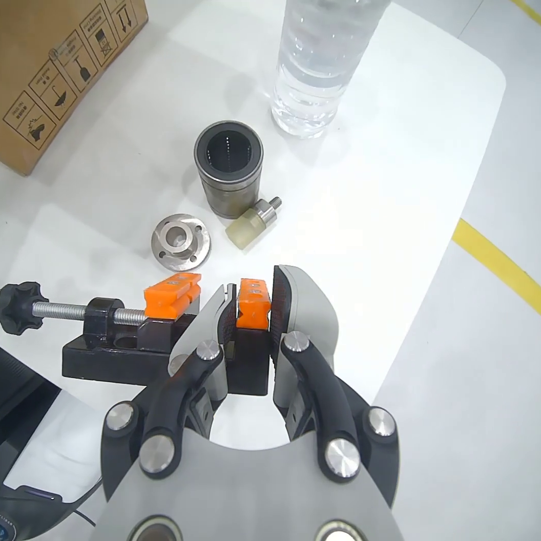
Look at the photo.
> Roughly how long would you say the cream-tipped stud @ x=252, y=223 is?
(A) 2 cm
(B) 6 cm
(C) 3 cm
B
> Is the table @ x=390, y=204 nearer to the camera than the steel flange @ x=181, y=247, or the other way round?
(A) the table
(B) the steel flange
B
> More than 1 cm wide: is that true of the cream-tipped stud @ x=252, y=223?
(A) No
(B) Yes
B
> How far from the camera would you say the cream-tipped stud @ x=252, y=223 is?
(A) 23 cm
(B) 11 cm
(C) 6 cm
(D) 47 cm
A
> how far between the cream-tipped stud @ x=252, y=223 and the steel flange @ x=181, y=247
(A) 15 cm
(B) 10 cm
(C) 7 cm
C
